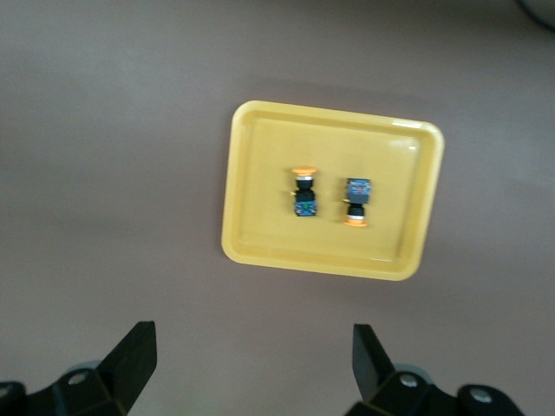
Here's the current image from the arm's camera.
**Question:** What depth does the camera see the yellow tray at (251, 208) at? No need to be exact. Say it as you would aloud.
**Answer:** Twenty-three inches

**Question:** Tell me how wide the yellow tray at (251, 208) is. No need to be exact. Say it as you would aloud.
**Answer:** Thirteen inches

